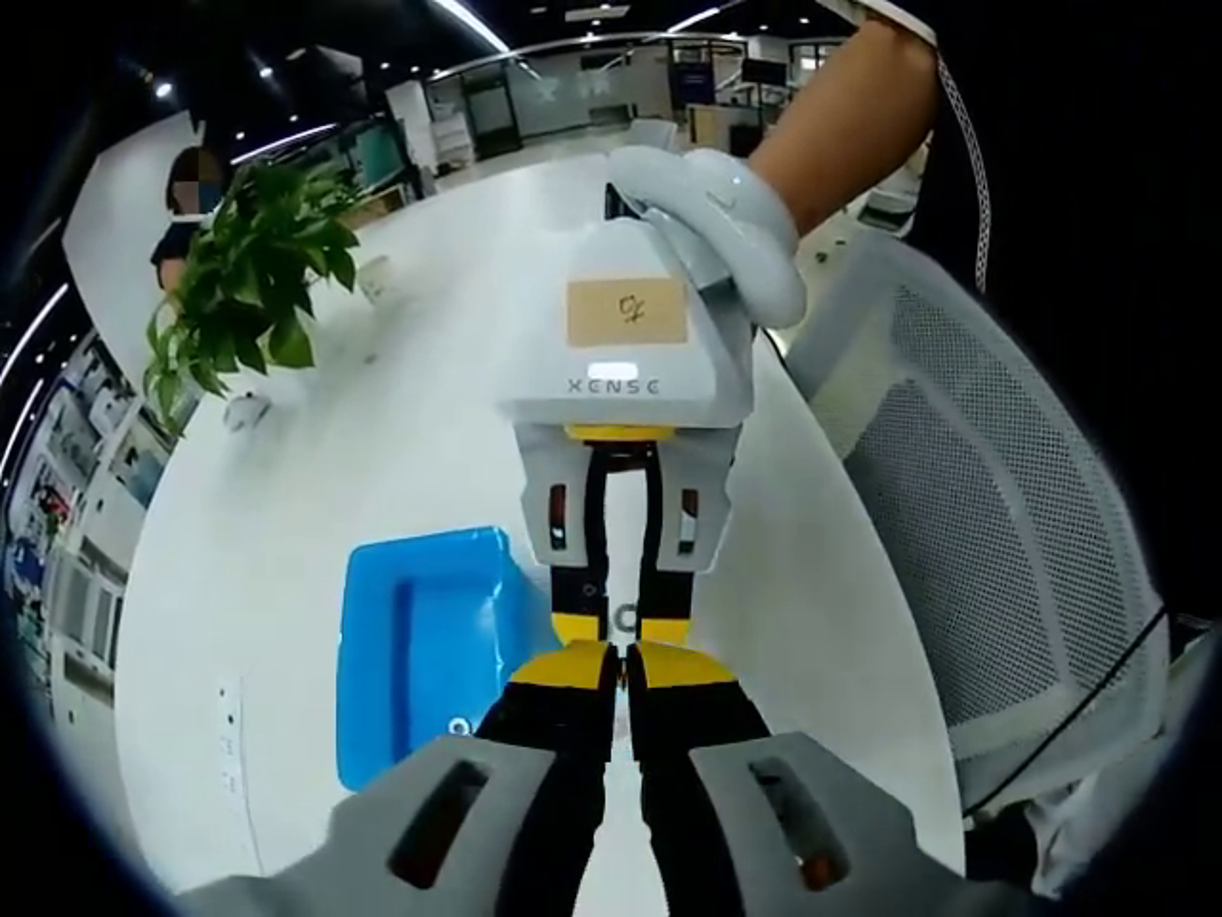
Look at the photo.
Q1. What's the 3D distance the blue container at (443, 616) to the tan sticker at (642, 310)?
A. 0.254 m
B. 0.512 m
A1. A

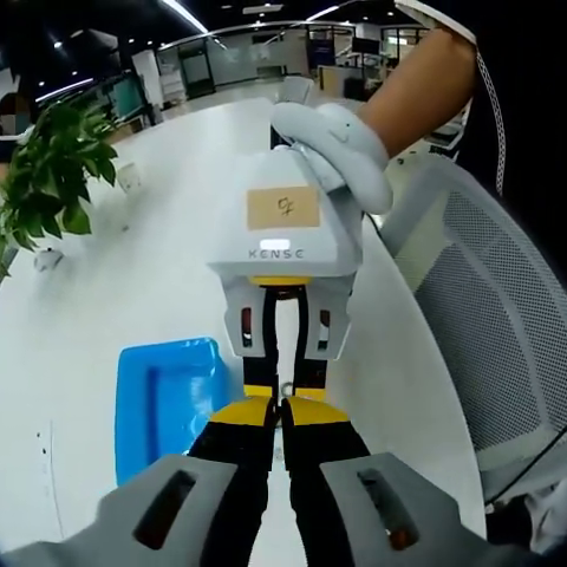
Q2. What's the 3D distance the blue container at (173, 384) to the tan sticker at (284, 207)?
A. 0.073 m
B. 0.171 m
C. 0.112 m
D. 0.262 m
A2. D

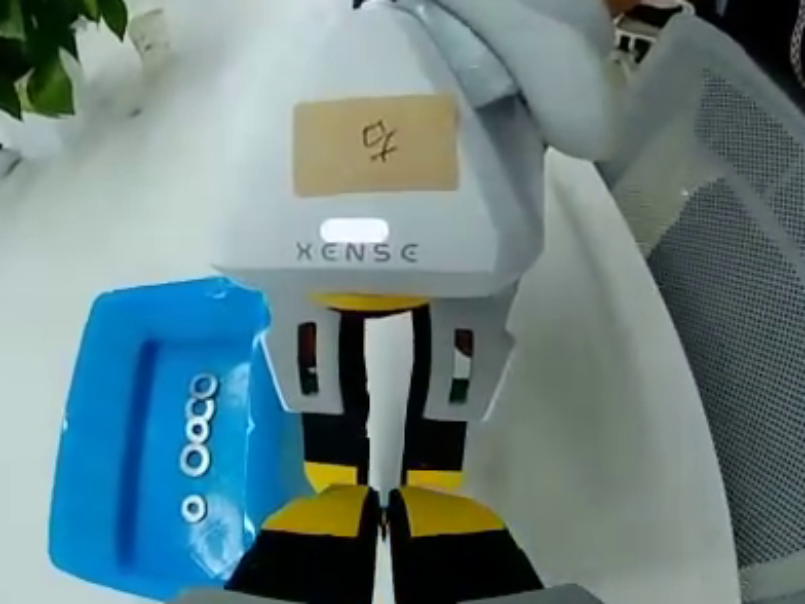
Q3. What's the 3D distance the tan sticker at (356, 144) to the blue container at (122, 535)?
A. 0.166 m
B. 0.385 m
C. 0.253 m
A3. C

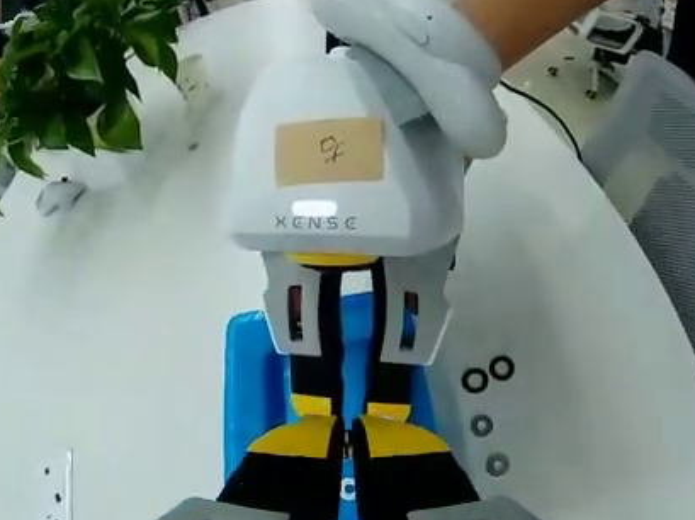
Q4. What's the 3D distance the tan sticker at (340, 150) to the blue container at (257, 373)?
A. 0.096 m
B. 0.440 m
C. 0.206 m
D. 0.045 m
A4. C

